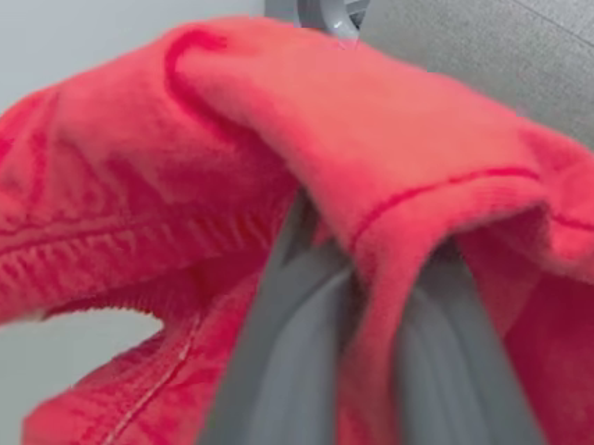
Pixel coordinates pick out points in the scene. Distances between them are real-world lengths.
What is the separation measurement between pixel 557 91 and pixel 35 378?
48.5 centimetres

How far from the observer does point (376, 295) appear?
75 millimetres

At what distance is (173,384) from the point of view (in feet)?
0.410

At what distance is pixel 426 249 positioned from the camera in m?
0.072

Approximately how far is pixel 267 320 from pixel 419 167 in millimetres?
23

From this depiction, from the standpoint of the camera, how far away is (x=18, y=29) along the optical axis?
2.005 feet

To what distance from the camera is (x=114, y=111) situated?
0.341 ft

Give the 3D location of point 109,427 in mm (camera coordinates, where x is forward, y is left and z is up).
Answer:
(125, 31, -34)

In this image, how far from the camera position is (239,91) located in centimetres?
9.3

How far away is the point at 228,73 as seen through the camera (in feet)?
0.318

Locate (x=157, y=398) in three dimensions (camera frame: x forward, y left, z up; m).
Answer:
(0.125, 0.023, -0.029)

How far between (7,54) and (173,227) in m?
0.581

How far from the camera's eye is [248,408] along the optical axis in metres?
0.065

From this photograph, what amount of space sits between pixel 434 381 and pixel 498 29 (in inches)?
16.73

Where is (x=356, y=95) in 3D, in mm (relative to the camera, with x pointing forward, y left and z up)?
(90, -8, 17)

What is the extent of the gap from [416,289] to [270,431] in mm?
21

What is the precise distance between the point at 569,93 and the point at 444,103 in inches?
14.27

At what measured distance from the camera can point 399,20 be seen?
51.6cm
